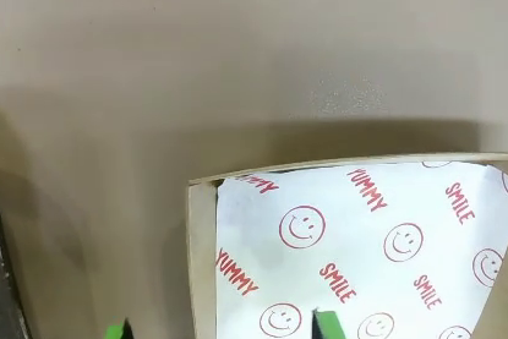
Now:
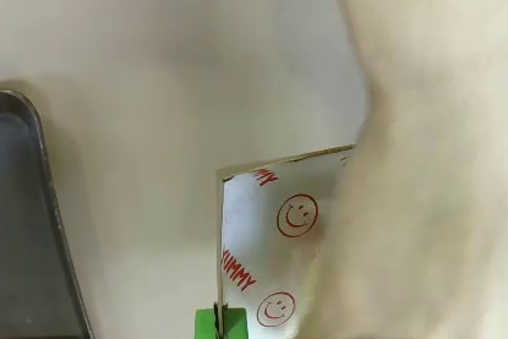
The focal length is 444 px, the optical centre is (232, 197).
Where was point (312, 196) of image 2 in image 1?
moved
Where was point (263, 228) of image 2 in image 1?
moved
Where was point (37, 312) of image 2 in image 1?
out of view
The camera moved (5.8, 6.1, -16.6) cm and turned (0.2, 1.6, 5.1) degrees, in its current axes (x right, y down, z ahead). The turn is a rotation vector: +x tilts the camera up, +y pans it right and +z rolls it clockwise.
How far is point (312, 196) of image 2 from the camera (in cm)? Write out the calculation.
Same point in image 1: it moved, so can't triangulate
Estimated depth ≈ 16.0 cm
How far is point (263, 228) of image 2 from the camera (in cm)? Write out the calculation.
Same point in image 1: it moved, so can't triangulate
Estimated depth ≈ 15.6 cm
